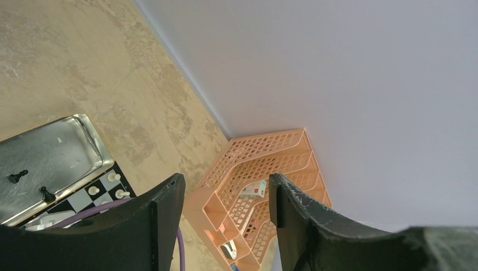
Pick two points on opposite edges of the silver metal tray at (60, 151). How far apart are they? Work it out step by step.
Real size ≈ 12.6 cm
Edges: (24, 132), (61, 198)
Size in the image = √((61 − 24)² + (198 − 132)²) = 76 px
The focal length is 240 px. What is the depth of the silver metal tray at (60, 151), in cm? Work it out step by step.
Depth = focal length × real size / size in the image = 240 × 12.6 / 76 = 39.8 cm
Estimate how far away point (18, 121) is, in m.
0.399
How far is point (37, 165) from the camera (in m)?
0.410
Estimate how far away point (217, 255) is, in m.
0.706
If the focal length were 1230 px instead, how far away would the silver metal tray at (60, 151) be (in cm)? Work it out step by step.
Depth = focal length × real size / size in the image = 1230 × 12.6 / 76 = 203.9 cm
